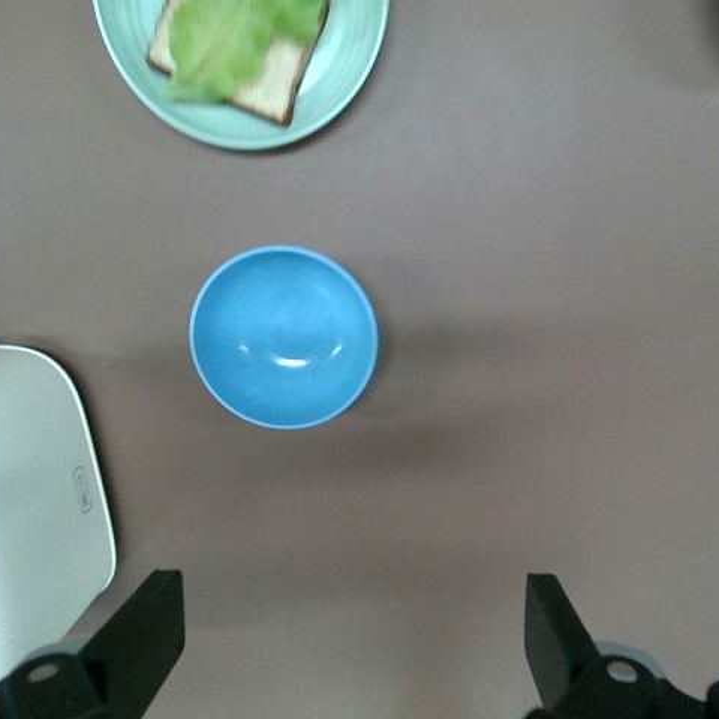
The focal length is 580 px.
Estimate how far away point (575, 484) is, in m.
0.506
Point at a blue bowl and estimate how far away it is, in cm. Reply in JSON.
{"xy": [285, 336], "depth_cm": 46.3}
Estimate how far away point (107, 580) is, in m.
0.497
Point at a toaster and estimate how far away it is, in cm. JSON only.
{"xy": [11, 531], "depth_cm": 36.7}
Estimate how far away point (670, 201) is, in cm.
44.8
